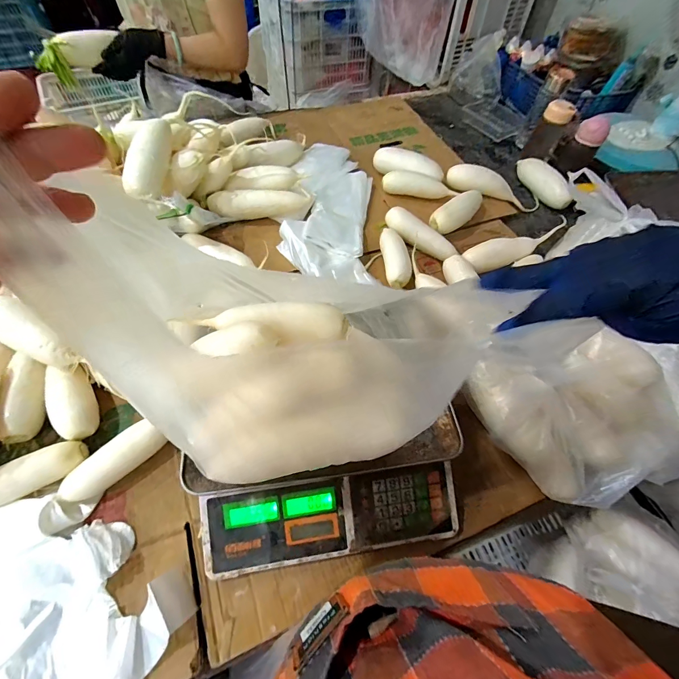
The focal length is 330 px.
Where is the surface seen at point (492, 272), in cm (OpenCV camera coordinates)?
(31.2, -13.7, 67.3)

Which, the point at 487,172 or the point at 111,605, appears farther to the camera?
the point at 487,172

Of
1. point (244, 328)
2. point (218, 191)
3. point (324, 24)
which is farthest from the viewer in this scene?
point (324, 24)

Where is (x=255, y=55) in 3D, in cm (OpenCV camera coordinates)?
(-50.6, -170.1, 198.0)

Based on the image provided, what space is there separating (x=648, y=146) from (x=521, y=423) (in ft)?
3.078

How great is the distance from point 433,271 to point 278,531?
1.824 feet

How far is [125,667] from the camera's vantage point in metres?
0.346

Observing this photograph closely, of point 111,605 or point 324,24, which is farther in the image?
point 324,24

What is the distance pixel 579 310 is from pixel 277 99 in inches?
82.80

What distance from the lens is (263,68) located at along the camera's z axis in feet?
6.632

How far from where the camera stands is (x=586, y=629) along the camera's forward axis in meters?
0.190

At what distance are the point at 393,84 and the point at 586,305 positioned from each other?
6.070 ft

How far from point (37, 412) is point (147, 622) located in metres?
0.327

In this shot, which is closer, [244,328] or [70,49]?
[244,328]

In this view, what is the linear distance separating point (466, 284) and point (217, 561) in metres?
0.425

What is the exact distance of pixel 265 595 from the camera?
1.316 ft

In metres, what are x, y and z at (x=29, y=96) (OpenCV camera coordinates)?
(-0.110, -0.086, 0.117)

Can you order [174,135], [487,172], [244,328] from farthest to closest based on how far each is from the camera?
[487,172] > [174,135] > [244,328]

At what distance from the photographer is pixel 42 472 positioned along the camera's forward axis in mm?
432

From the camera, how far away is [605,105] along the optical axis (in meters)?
1.001

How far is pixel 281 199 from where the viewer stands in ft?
2.303

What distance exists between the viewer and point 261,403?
0.306 meters

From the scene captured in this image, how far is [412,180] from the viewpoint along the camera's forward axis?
2.516 feet
